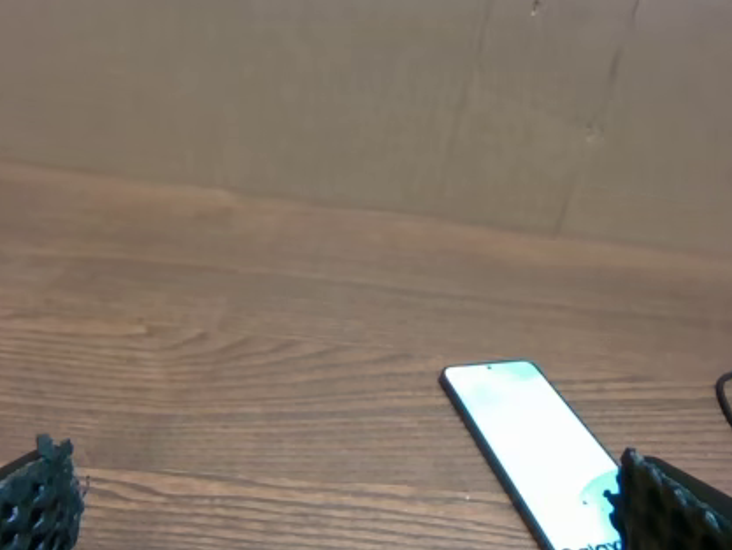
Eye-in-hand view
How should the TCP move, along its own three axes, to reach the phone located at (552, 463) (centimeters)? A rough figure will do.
12 centimeters right / 17 centimeters down / 18 centimeters forward
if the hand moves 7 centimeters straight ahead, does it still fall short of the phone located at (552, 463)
Yes
